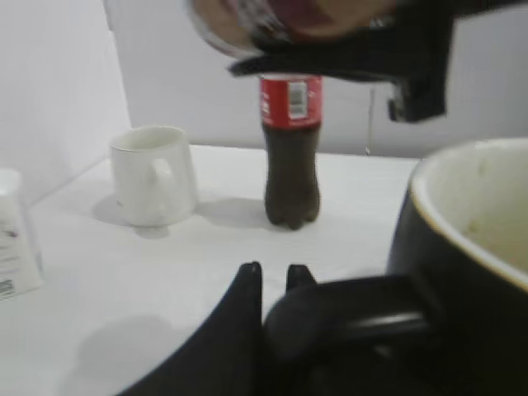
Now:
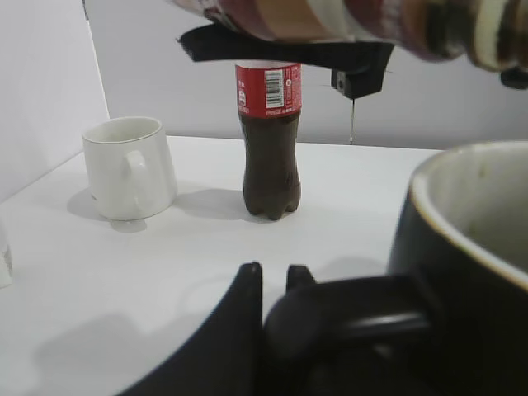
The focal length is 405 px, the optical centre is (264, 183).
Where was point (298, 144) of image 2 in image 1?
[318, 154]
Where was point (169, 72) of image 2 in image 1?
[192, 83]
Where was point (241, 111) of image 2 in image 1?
[264, 122]
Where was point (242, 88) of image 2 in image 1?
[265, 99]
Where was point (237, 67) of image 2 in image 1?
[261, 79]
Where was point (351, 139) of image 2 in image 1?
[367, 149]
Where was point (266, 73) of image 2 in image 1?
[290, 84]
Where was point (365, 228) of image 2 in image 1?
[385, 239]
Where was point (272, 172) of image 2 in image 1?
[293, 181]
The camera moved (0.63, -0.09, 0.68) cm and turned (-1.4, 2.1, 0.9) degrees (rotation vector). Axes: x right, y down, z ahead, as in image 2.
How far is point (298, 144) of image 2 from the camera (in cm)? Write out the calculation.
Match in image 1: (318, 154)
Lens distortion: small
With the camera's turn undone = (318, 154) rotated by (1.4, -2.1, -0.9) degrees = (303, 143)
Disparity in x = 303 - 298 = 5 px, too small to triangulate
Depth ≈ 62.1 cm
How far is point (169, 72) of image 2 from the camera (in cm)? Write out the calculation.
Match in image 1: (192, 83)
Lens distortion: small
With the camera's turn undone = (192, 83) rotated by (1.4, -2.1, -0.9) degrees = (174, 73)
Disparity in x = 174 - 169 = 5 px, too small to triangulate
Depth ≈ 63.9 cm
